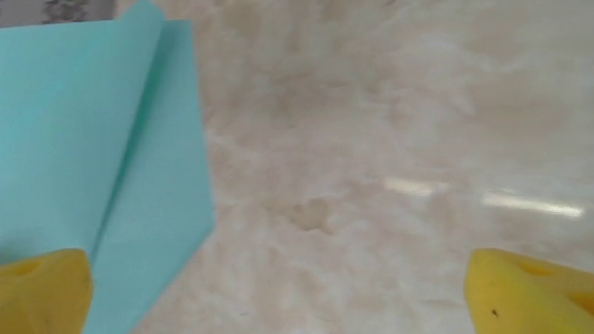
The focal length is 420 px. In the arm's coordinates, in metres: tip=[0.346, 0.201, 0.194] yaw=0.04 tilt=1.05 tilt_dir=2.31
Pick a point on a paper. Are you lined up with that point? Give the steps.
Paper: at (89, 111)
Where the gripper would land if it went straight down: (541, 244)
Error right in the image ≈ -0.093 m
Error up in the image ≈ 0.053 m
Image right, in the arm's axes = (cos(yaw), sin(yaw)) = (cos(0.04), sin(0.04)) = (0.999, 0.040)
Image up, in the arm's axes = (-sin(yaw), cos(yaw)) = (-0.040, 0.999)
Move = error right × image right + error up × image up = -0.093 × (0.999, 0.040) + 0.053 × (-0.040, 0.999) = (-0.095, 0.049) m
New position = tip + move = (0.346, 0.201) + (-0.095, 0.049) = (0.251, 0.250) m
Length of the move = √((-0.095)² + 0.049²) = 0.107 m
Lined up (within 0.02 m)? 0.107 ≥ 0.02, so no
